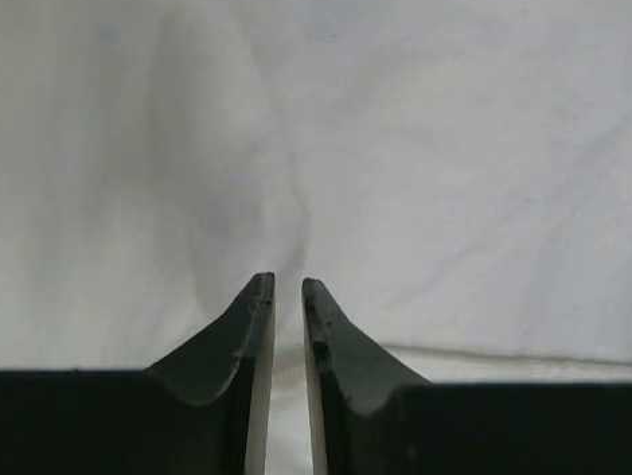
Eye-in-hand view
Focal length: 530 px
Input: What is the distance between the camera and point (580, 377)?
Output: It's 32.9 cm away.
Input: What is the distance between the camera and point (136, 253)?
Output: It's 18.2 cm away.
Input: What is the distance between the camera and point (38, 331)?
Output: It's 17.8 cm away.
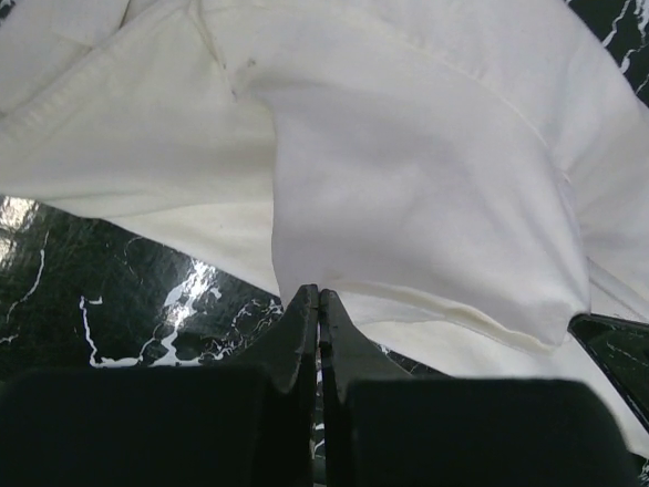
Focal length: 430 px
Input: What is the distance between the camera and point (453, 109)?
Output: It's 23.8 cm away.
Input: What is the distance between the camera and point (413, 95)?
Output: It's 23.0 cm away.
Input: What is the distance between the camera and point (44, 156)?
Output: It's 17.9 cm away.
